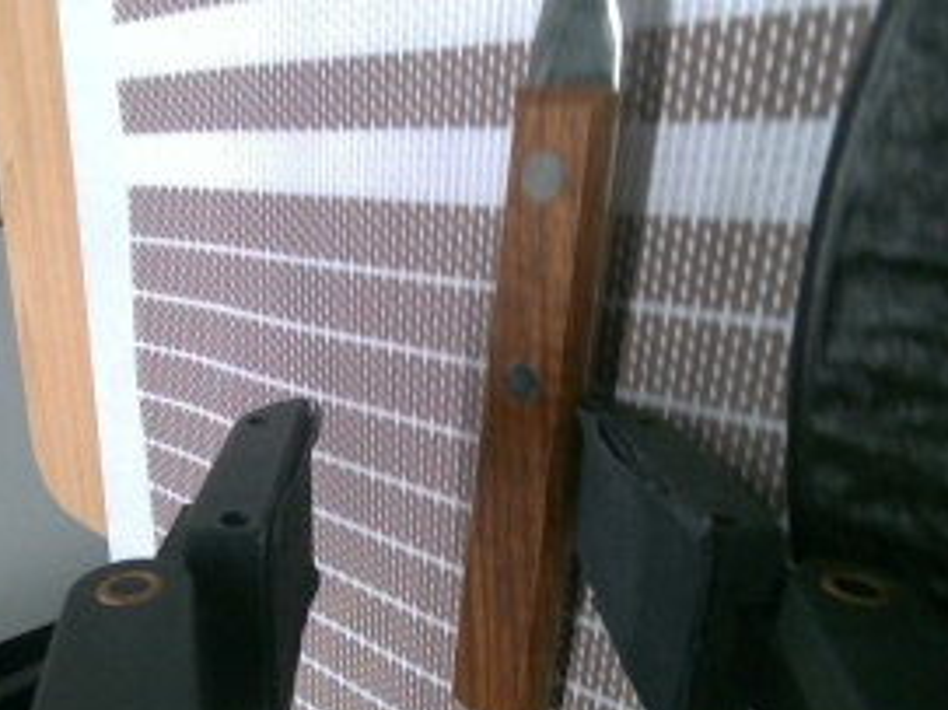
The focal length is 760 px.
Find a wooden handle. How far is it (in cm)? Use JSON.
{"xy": [554, 250], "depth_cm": 8.7}
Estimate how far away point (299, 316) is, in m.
0.15
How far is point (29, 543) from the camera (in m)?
1.22
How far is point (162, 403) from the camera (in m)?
0.19
